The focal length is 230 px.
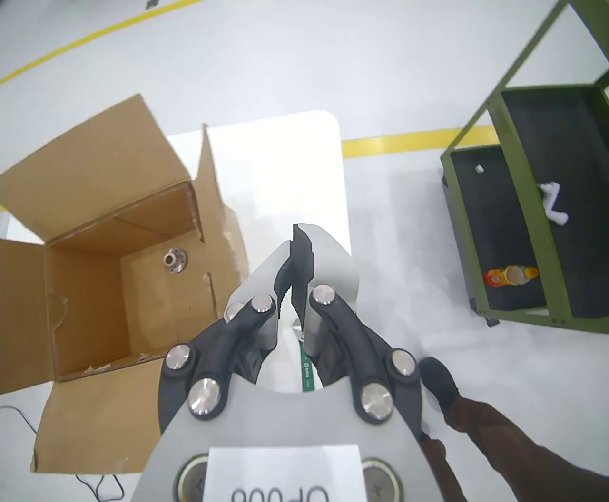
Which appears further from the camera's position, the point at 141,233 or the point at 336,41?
the point at 336,41

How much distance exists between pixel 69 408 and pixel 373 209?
109.9 centimetres

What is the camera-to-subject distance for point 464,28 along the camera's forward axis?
48.35 inches

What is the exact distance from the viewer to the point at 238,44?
4.597ft

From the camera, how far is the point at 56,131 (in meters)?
1.480

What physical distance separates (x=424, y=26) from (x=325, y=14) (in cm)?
62.1

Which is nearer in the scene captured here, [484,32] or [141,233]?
[141,233]

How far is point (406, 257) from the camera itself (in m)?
0.996

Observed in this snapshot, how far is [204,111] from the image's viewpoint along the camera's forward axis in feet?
4.337

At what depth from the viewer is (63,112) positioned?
4.948 ft

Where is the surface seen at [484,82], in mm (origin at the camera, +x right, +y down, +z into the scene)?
(1012, -859, 1136)

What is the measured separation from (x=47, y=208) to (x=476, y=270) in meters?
1.182

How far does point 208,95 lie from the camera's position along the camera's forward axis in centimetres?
134.3

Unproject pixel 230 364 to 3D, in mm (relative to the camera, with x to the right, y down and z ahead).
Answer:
(-20, 37, 67)

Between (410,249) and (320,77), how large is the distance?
1.079 meters

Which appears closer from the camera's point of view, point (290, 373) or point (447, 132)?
point (290, 373)

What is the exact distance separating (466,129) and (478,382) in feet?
3.203

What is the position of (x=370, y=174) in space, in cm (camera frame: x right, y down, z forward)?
(35.3, -32.4, 110.3)

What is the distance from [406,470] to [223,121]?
1.511 metres

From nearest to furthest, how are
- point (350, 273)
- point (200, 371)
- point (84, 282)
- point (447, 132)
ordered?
1. point (200, 371)
2. point (350, 273)
3. point (84, 282)
4. point (447, 132)

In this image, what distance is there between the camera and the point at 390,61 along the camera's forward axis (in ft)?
4.057

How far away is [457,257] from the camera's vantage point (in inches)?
37.97

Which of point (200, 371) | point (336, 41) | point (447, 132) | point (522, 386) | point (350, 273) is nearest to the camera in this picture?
point (200, 371)
